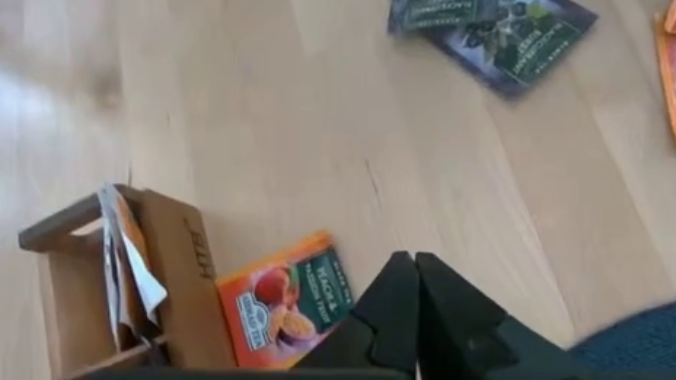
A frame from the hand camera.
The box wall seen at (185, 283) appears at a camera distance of twenty-six centimetres.
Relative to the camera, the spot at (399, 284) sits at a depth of nine centimetres.
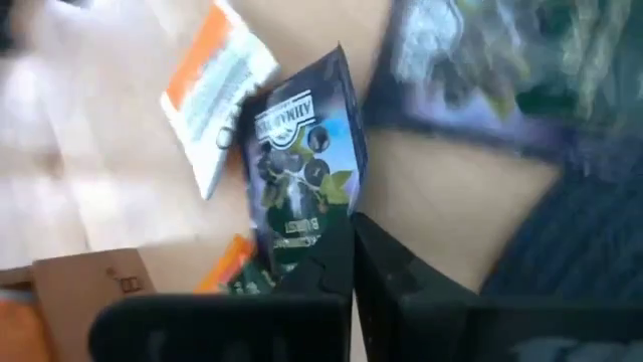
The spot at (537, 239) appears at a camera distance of nine centimetres.
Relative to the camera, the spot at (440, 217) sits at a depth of ten centimetres.
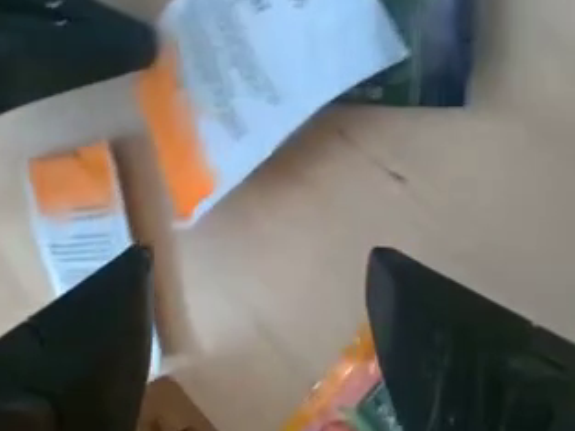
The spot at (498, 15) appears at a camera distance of twelve centimetres.
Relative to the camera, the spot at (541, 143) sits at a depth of twelve centimetres.
